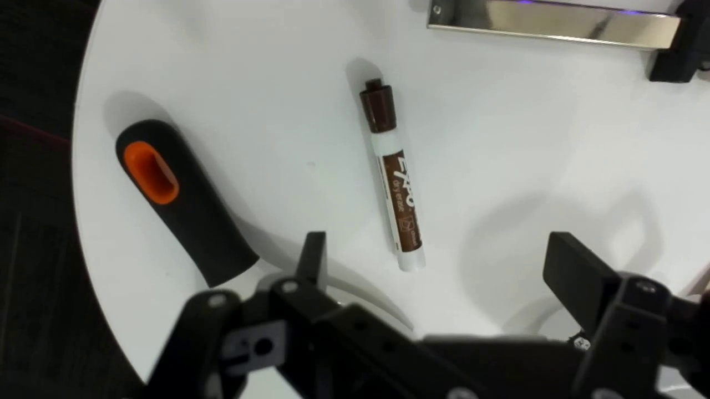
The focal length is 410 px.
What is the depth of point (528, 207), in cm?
26.3
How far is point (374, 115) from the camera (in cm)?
22.8
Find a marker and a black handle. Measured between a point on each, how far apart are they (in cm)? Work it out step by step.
Marker: pixel (375, 97), depth ≈ 22.3 cm
Black handle: pixel (156, 158), depth ≈ 23.0 cm
Offset across the image ≈ 12.8 cm
Depth offset = 23.0 - 22.3 = 0.7 cm
Total distance = sqrt(offset across the image^2 + depth offset^2) = sqrt(12.8^2 + 0.7^2) = 12.8 cm
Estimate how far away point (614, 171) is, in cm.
25.5
